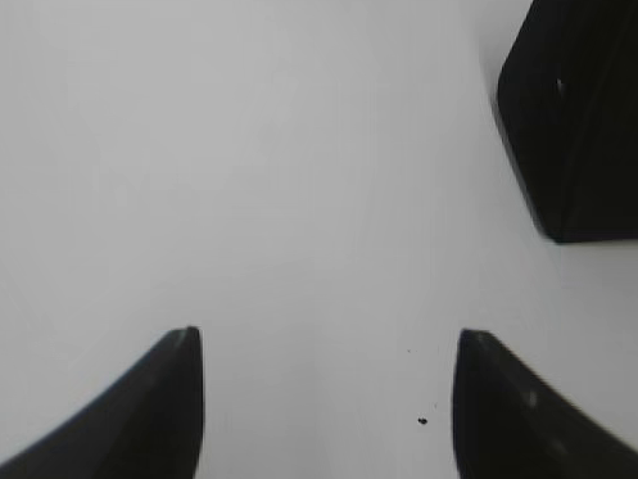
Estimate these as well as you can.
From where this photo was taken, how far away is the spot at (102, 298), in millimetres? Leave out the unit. 406
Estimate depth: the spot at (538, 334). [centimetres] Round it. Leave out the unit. 39
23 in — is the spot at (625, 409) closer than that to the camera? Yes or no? Yes.
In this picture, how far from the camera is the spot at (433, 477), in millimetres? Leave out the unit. 339
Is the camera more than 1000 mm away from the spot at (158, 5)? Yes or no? No.
